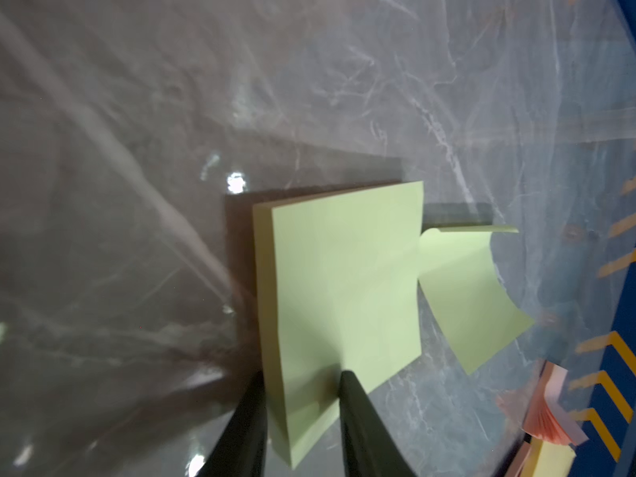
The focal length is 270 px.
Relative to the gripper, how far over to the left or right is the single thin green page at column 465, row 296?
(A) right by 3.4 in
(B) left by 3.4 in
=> A
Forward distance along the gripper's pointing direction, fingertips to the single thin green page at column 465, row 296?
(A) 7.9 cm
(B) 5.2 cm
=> B
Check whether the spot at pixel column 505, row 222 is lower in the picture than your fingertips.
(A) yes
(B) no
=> B
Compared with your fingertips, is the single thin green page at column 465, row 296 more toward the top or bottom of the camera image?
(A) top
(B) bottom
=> A
